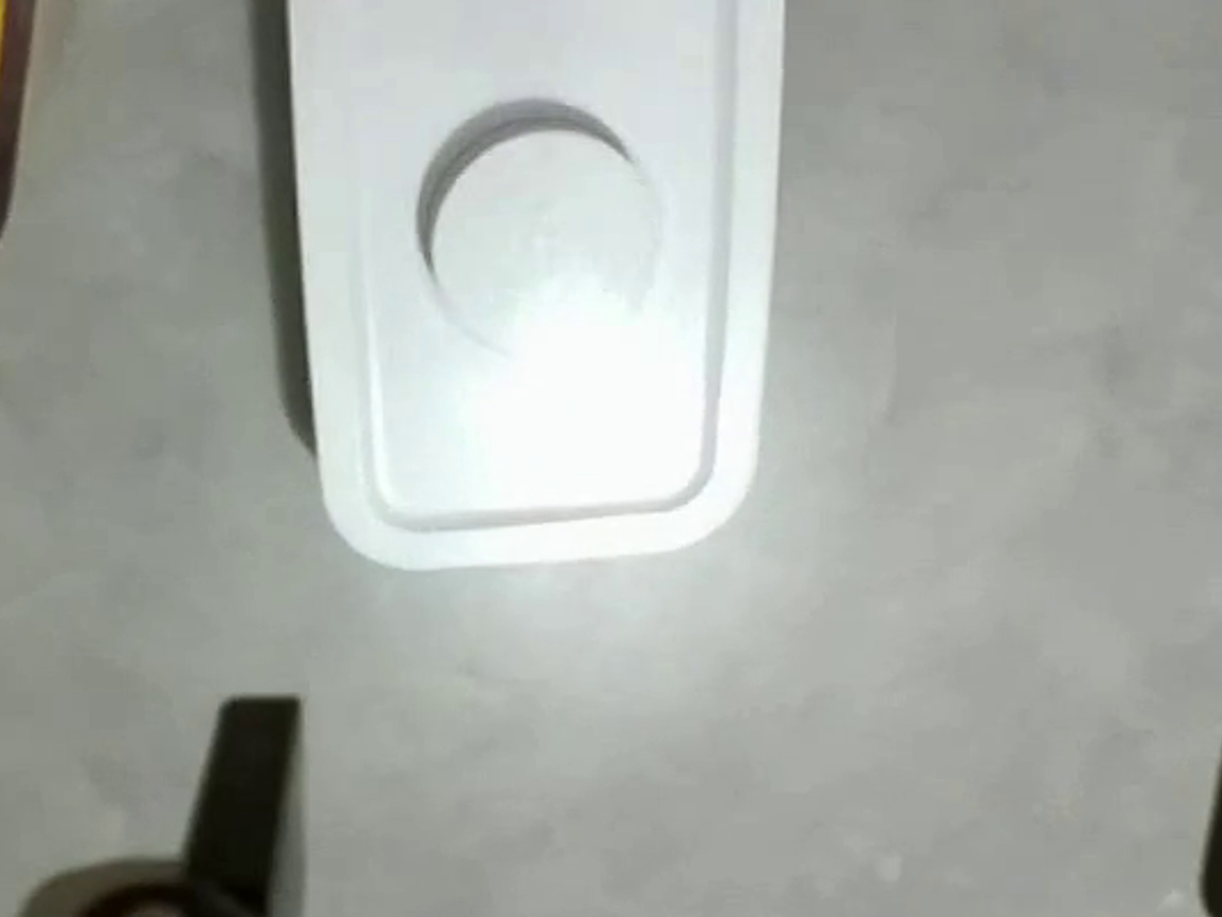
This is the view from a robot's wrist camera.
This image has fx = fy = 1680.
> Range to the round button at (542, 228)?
Its depth is about 40.3 cm.
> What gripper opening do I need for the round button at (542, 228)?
Something like 5.5 cm.
